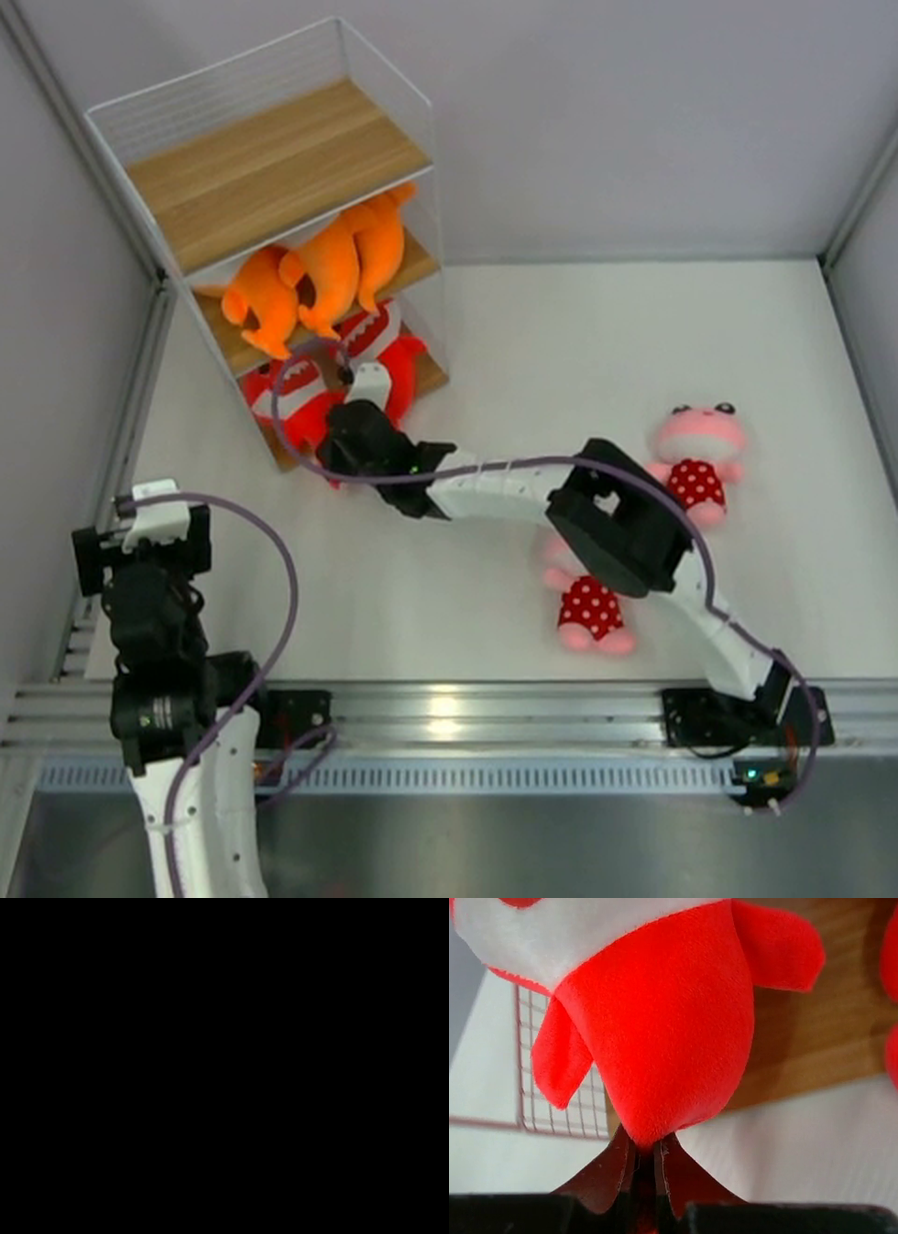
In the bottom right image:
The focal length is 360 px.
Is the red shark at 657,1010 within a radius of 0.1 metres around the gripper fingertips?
Yes
